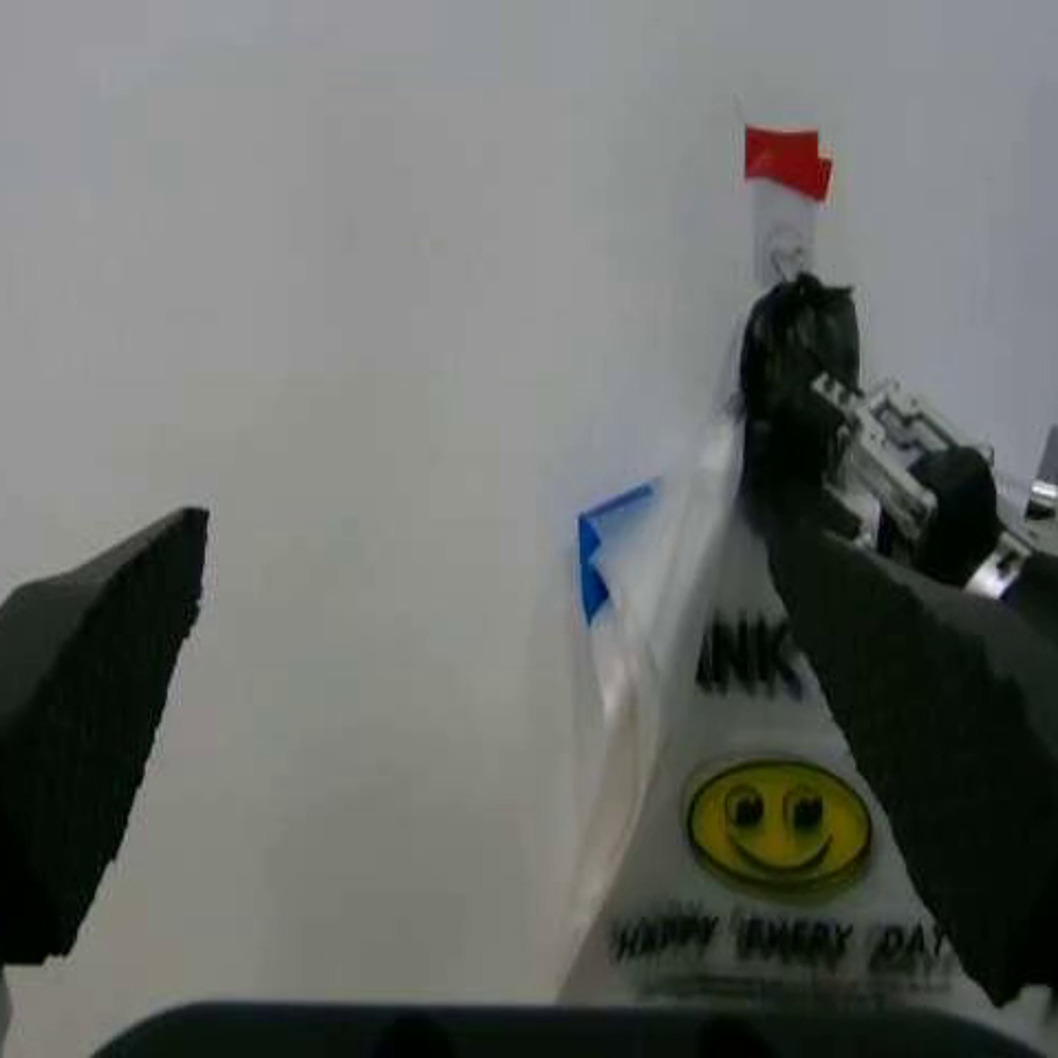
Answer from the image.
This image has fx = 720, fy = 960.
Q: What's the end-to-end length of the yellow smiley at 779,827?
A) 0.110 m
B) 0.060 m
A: A
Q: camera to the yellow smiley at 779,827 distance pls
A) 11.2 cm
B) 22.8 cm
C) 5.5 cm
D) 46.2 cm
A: D
